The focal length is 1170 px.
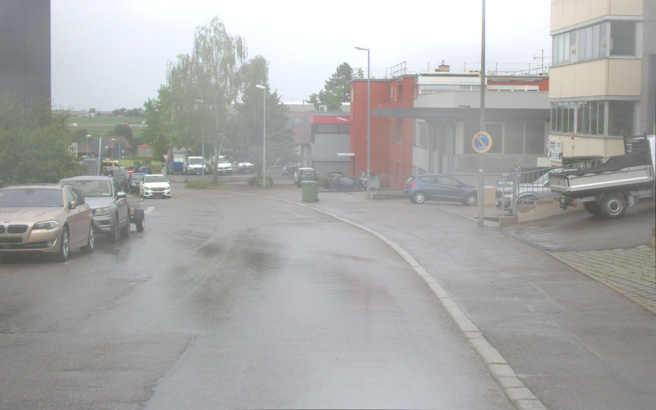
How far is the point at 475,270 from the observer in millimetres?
18452

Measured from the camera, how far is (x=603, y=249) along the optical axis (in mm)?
22945

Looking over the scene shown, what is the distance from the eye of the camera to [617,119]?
1895 inches

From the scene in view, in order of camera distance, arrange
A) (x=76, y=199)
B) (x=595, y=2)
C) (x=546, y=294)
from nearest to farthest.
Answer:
1. (x=546, y=294)
2. (x=76, y=199)
3. (x=595, y=2)

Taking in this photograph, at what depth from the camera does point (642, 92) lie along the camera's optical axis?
4795 centimetres

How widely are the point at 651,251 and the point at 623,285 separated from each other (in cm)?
690

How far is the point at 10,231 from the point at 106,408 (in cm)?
1396

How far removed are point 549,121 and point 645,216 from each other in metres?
41.9

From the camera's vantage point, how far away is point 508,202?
130 feet

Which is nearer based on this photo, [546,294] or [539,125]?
[546,294]

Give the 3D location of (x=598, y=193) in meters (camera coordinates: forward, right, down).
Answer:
(30.01, 6.99, -0.19)

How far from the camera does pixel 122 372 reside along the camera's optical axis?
9264mm

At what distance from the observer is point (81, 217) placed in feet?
71.0

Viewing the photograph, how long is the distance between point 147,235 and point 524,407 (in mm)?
23275

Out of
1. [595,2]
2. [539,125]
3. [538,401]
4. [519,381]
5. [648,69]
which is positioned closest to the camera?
[538,401]

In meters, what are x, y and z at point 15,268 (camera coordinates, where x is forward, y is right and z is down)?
(20.79, -5.52, 1.20)

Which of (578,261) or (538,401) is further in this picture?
(578,261)

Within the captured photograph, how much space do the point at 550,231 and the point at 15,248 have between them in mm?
13598

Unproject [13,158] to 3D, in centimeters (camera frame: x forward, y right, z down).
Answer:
(3627, -968, -130)

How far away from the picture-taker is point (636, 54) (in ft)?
157

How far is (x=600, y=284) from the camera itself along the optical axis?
15754 mm

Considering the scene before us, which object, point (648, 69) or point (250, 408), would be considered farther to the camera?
point (648, 69)

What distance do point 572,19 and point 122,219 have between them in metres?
33.3
